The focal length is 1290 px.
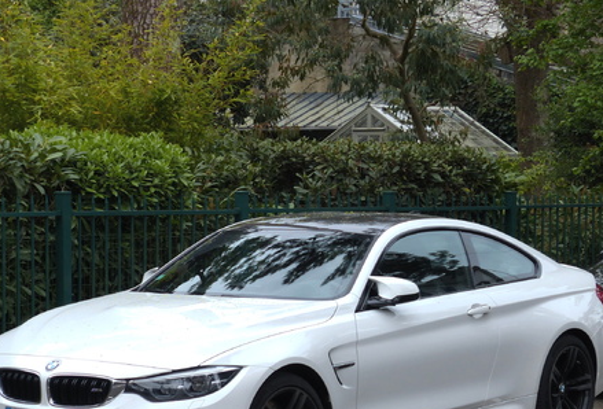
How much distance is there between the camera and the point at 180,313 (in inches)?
281

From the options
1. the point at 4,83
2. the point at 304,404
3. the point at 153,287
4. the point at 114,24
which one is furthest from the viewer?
the point at 114,24

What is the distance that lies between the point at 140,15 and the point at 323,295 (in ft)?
29.6

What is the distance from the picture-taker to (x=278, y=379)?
6.68 metres

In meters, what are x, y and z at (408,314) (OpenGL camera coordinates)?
(0.63, -0.65, -7.58)

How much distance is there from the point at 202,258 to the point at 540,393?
241 centimetres

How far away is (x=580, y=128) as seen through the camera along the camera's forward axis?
26.6 m

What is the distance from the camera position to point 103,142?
1021 centimetres

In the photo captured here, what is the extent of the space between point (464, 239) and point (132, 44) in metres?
7.91

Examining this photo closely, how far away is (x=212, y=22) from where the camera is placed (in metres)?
27.6

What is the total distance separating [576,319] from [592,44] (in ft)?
36.3

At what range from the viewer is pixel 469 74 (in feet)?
79.4

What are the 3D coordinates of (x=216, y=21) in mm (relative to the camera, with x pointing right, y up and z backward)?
(-1740, 3743, -26335)

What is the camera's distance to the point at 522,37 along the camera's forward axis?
20.7 meters

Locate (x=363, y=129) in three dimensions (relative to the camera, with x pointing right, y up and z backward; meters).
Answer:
(1.48, 1.80, -31.05)

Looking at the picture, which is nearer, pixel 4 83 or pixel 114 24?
pixel 4 83

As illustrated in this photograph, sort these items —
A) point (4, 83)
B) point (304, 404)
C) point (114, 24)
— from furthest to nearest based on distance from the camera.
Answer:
point (114, 24)
point (4, 83)
point (304, 404)

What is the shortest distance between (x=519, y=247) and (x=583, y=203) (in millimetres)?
6176

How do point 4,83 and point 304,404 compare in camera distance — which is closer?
point 304,404

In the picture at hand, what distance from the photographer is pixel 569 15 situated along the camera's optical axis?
18624 millimetres

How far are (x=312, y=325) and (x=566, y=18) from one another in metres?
12.8

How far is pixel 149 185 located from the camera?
10240 millimetres
